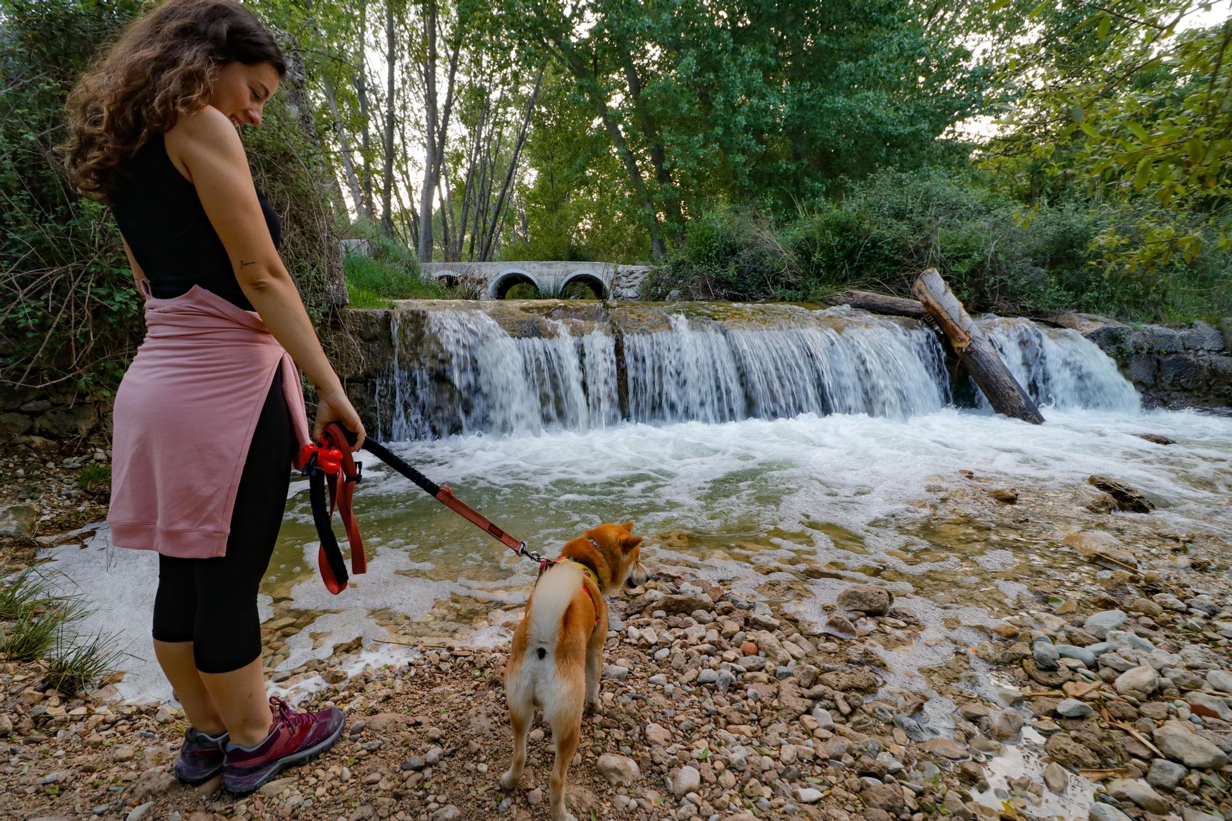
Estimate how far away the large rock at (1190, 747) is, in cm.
167.9
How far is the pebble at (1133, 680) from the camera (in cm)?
198.1
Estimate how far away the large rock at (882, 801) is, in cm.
156.0
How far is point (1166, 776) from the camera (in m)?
1.610
